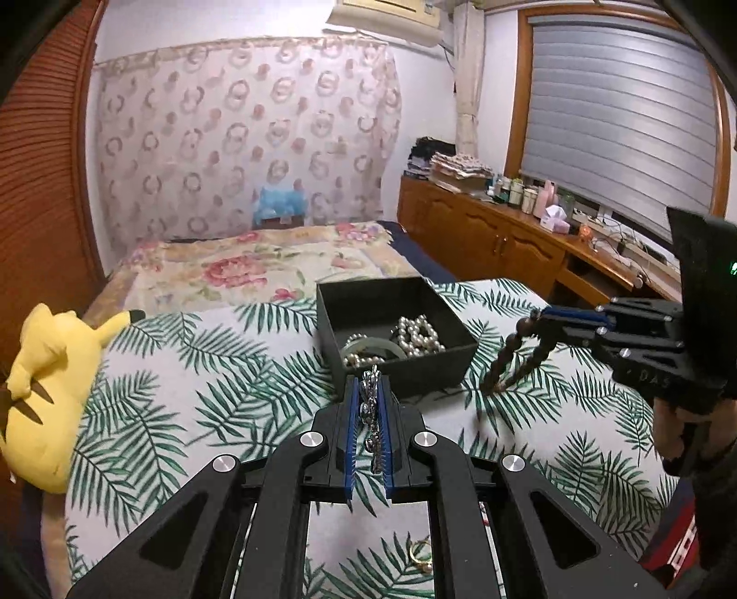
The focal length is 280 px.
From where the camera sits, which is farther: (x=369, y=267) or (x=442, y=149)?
(x=442, y=149)

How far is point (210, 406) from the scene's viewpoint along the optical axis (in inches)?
8.70

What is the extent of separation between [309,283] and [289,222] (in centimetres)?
97.1

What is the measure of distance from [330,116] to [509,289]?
190.3cm

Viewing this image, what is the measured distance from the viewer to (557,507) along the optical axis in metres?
0.044

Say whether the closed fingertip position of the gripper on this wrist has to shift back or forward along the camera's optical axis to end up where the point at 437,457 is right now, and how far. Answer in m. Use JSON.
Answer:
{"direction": "back", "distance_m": 0.061}

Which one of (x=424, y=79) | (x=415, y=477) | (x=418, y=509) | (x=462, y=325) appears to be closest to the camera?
(x=415, y=477)

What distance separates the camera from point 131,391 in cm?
21.0

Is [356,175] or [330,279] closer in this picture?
[330,279]

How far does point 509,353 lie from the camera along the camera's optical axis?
20.6 centimetres

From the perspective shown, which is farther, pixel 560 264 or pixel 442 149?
pixel 442 149

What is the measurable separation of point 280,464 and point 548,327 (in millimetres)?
177

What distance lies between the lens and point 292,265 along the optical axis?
109.4cm

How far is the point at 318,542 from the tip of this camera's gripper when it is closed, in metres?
0.125

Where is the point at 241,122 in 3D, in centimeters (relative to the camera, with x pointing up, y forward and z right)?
(129.8, 145.7, -86.2)

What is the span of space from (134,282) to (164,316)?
81.1 centimetres

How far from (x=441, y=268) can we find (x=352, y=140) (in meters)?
1.318

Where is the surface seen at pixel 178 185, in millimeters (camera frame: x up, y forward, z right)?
(884, 1489, -1315)

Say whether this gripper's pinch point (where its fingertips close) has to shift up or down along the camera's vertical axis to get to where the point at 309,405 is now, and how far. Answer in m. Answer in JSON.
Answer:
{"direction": "down", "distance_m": 0.047}

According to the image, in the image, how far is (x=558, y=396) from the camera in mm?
267

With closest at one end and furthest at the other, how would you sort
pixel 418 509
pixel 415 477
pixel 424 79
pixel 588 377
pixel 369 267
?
pixel 415 477 → pixel 418 509 → pixel 588 377 → pixel 369 267 → pixel 424 79

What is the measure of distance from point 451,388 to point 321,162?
6.643 feet

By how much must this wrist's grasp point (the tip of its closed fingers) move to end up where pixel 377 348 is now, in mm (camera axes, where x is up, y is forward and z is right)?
(-1, 163, 10)

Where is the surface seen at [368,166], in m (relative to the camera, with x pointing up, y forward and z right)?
(1.129, 1.970, 0.004)

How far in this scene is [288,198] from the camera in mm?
1869

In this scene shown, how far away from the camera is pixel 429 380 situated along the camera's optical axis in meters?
0.252

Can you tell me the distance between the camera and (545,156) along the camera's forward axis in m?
1.386
